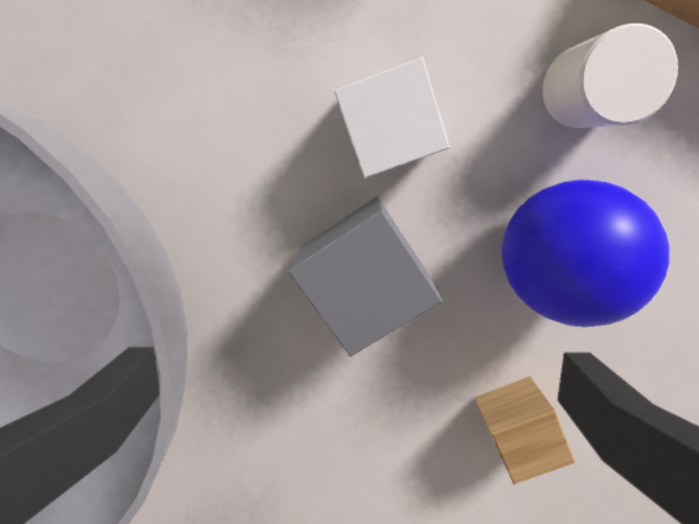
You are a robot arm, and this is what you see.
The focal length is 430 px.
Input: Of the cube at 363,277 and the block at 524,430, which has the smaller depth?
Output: cube
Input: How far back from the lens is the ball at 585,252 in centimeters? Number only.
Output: 14.3
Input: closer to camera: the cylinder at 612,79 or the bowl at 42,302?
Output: cylinder
